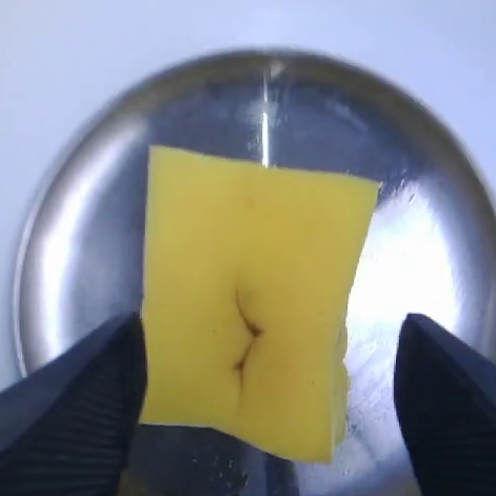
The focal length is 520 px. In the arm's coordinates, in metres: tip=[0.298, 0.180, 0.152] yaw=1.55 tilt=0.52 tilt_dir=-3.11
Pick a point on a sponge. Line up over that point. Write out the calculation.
Sponge: at (245, 285)
Spot straight below the gripper: (269, 349)
Error right in the image ~ -0.011 m
Error up in the image ~ 0.028 m
Image right, in the arm's axes = (cos(yaw), sin(yaw)) = (cos(1.55), sin(1.55)) = (0.021, 1.000)
Image up, in the arm's axes = (-sin(yaw), cos(yaw)) = (-1.000, 0.021)
Move = error right * image right + error up * image up = -0.011 * (0.021, 1.000) + 0.028 * (-1.000, 0.021) = (-0.028, -0.010) m
Goal = tip + move = (0.298, 0.180) + (-0.028, -0.010) = (0.270, 0.170) m
Distance to move = sqrt((-0.028)**2 + (-0.010)**2) = 0.030 m
Lined up before the move (within 0.02 m)? 0.030 >= 0.02, so no
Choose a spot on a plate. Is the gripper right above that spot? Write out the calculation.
Plate: at (66, 242)
Spot straight below the gripper: (269, 349)
Error right in the image ~ -0.113 m
Error up in the image ~ 0.054 m
Image right, in the arm's axes = (cos(yaw), sin(yaw)) = (cos(1.55), sin(1.55)) = (0.021, 1.000)
Image up, in the arm's axes = (-sin(yaw), cos(yaw)) = (-1.000, 0.021)
Move = error right * image right + error up * image up = -0.113 * (0.021, 1.000) + 0.054 * (-1.000, 0.021) = (-0.056, -0.112) m
Goal = tip + move = (0.298, 0.180) + (-0.056, -0.112) = (0.242, 0.068) m
Distance to move = sqrt((-0.056)**2 + (-0.112)**2) = 0.125 m
Lined up (within 0.02 m)? 0.125 >= 0.02, so no
